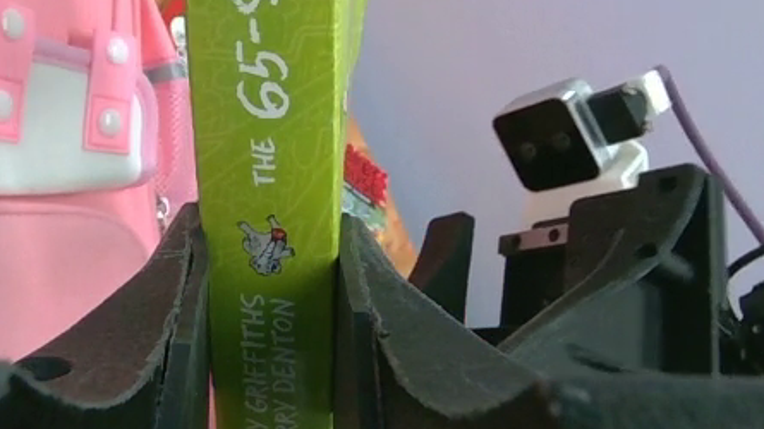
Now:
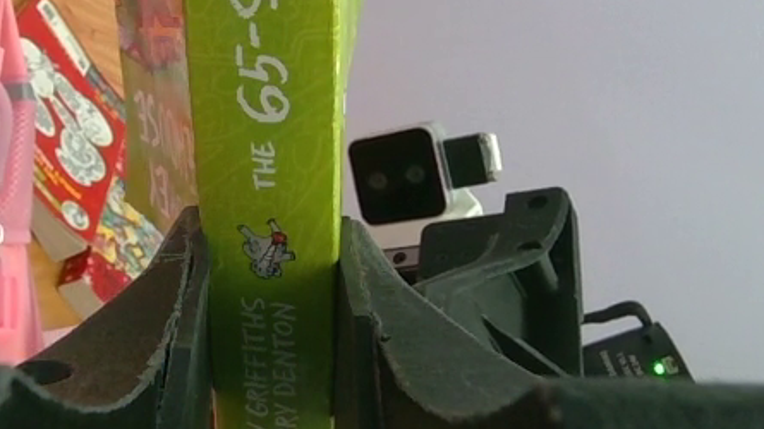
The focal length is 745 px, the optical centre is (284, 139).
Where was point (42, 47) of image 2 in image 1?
hidden
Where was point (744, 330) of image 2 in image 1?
out of view
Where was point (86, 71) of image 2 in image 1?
hidden
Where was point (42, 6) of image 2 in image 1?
out of view
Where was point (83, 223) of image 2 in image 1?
hidden
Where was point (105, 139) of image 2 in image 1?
hidden
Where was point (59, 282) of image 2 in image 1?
hidden
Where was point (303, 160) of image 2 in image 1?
moved
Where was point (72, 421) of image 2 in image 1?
on the gripper
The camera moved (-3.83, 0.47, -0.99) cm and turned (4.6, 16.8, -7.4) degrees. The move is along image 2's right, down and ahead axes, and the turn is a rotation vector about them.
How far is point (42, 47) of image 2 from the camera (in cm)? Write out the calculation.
Match in image 1: hidden, so can't triangulate
Depth ≈ 55.9 cm
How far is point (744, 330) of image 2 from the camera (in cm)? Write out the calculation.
Match in image 1: out of view, so can't triangulate
Depth ≈ 68.4 cm
